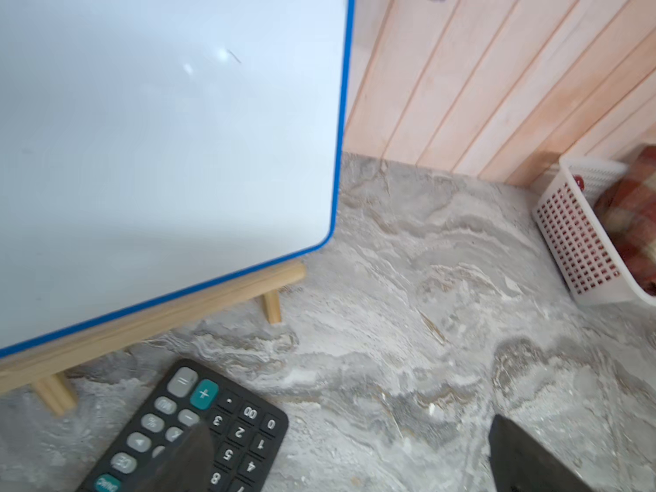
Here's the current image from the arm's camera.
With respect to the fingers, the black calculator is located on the left.
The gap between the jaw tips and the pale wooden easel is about 21.0 cm.
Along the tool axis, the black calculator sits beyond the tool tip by 11.7 cm.
